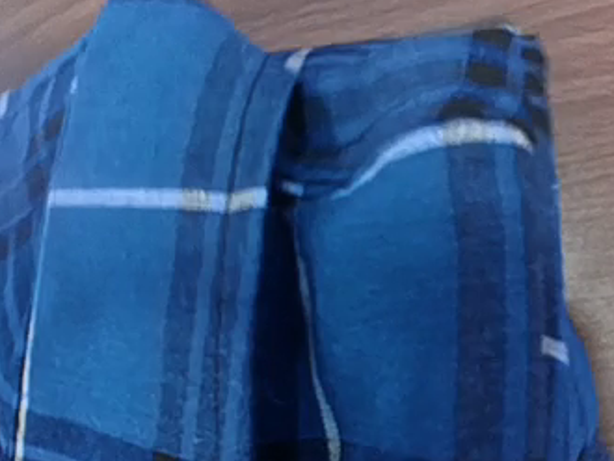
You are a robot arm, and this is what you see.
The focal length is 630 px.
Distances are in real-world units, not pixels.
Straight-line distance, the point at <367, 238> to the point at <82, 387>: 0.06 metres.
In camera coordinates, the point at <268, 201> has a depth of 0.11 metres.
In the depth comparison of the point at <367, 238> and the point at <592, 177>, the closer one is the point at <367, 238>.
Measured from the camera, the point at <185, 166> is 0.11 metres away.
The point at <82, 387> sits 0.11 metres from the camera.
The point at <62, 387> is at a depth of 0.11 metres.
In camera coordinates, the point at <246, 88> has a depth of 0.11 metres.
